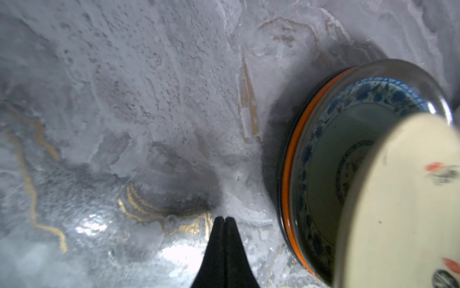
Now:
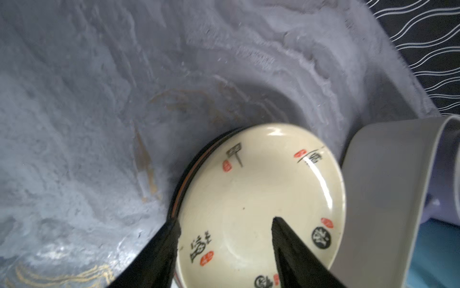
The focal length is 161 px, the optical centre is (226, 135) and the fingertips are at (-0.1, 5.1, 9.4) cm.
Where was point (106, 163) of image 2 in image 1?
[213, 91]
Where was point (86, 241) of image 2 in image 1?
[190, 174]
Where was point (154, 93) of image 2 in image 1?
[263, 19]
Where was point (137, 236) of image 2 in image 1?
[236, 180]
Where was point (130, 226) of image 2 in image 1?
[230, 167]
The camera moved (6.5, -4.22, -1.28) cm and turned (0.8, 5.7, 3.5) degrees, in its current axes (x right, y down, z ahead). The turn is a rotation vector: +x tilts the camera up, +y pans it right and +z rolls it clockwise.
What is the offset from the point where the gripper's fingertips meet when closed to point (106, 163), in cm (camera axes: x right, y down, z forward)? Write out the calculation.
In image 1: (213, 91)
Lens distortion: small
Without the rotation = (213, 91) rotated by (-0.8, -5.7, -3.5) degrees = (194, 94)
Parallax in x = 194 - 106 = 88 px
Pixels from centre = 194 - 226 = -32 px
Depth = (focal length * move right - pixels from centre * move ahead) / parallax = (161 * 6.5 - (-32) * (-1.28)) / 88 = (1046.5 - 40.96) / 88 = 1005.54 / 88 = 11.4 cm
Right of the camera = (x - centre x) * depth / focal length = (106 - 226) * 11.4 / 161 = -8.5 cm
Down from the camera = (y - centre y) * depth / focal length = (163 - 135) * 11.4 / 161 = 2.0 cm
Offset = (right, down, depth) - fingertips = (-8.5, 2.0, 11.4) - (-0.1, 5.1, 9.4) = (-8.4, -3.1, 2.0) cm
Would the fingertips close on that exact spot? no
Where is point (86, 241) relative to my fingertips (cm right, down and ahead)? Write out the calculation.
In image 1: (190, 174)
Lens distortion: small
Without the rotation = (190, 174) rotated by (-0.8, -5.7, -3.5) degrees = (175, 180)
Parallax in x = 175 - 86 = 89 px
Pixels from centre = 175 - 226 = -51 px
Depth = (focal length * move right - pixels from centre * move ahead) / parallax = (161 * 6.5 - (-51) * (-1.28)) / 89 = (1046.5 - 65.28) / 89 = 981.22 / 89 = 11.0 cm
Right of the camera: about -9.5 cm
Down from the camera: about 6.8 cm
Offset = (right, down, depth) - fingertips = (-9.5, 6.8, 11.0) - (-0.1, 5.1, 9.4) = (-9.4, 1.7, 1.6) cm
Would the fingertips close on that exact spot? no
